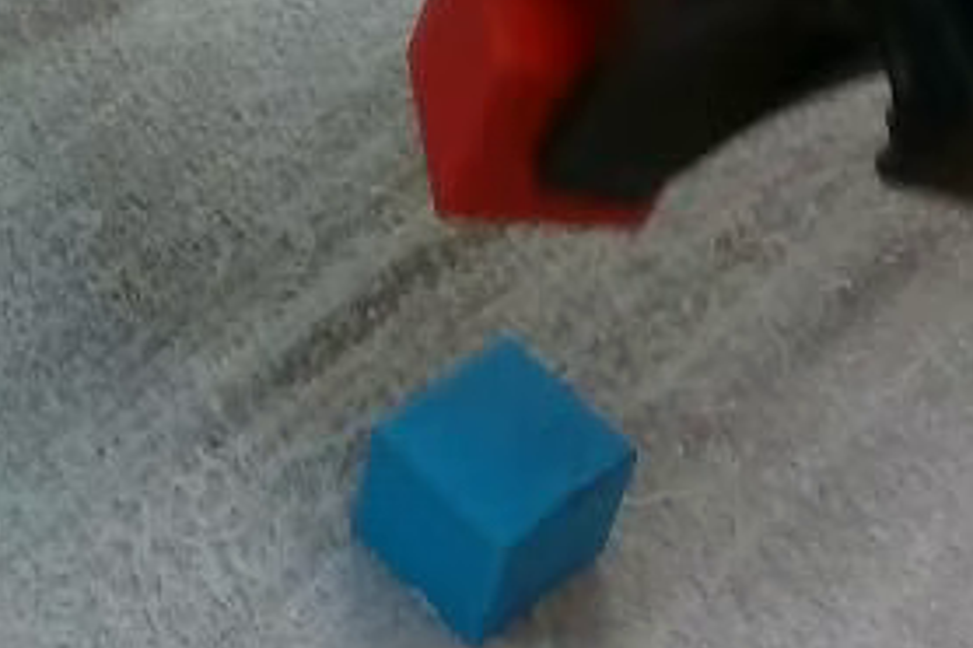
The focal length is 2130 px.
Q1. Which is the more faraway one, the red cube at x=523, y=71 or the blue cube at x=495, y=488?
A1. the blue cube

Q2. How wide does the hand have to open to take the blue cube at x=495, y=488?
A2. 58 millimetres

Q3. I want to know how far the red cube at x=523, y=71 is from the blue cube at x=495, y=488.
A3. 118 millimetres

